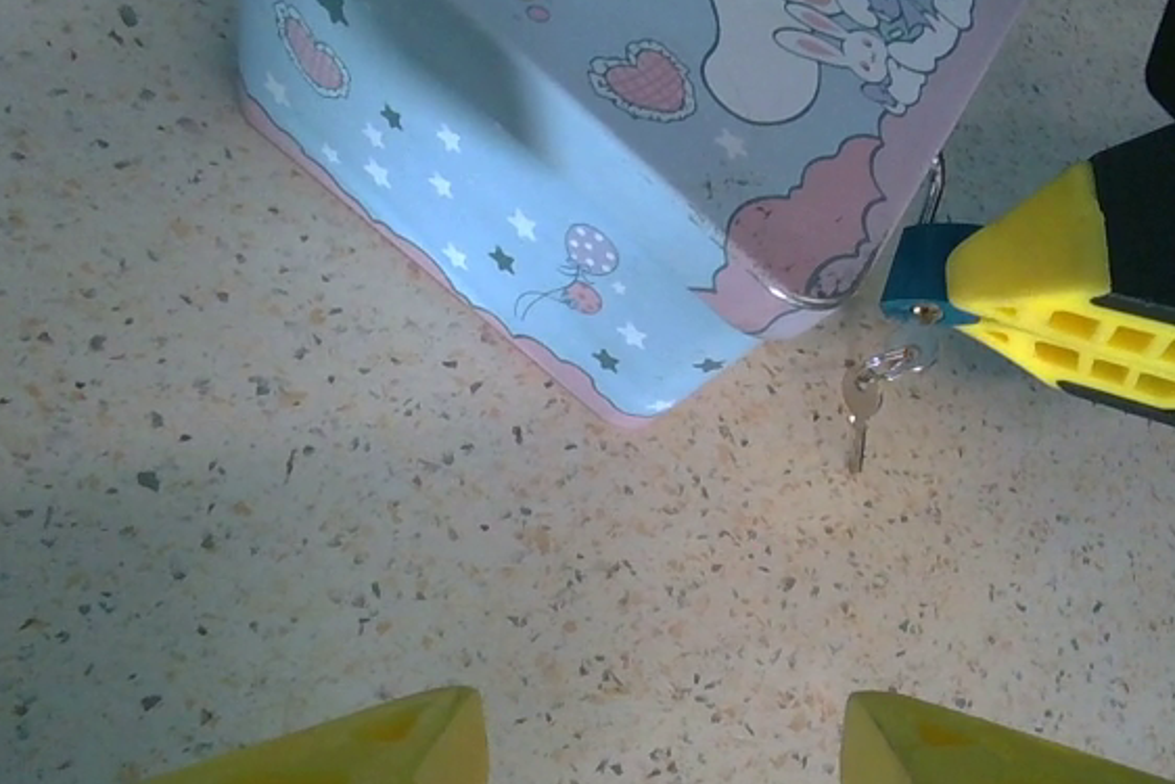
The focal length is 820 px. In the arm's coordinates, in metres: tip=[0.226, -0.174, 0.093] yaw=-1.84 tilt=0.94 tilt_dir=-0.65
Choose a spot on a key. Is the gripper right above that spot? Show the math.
Key: at (862, 408)
Spot straight below the gripper: (476, 739)
Error right in the image: about 0.104 m
Error up in the image: about 0.091 m
Image right, in the arm's axes = (cos(yaw), sin(yaw)) = (cos(-1.84), sin(-1.84)) = (-0.266, -0.964)
Image up, in the arm's axes = (-sin(yaw), cos(yaw)) = (0.964, -0.266)
Move = error right * image right + error up * image up = 0.104 * (-0.266, -0.964) + 0.091 * (0.964, -0.266) = (0.060, -0.124) m
New position = tip + move = (0.226, -0.174) + (0.060, -0.124) = (0.286, -0.298) m
Distance to move = sqrt(0.060^2 + (-0.124)^2) = 0.138 m
Lined up (within 0.02 m)? 0.138 >= 0.02, so no
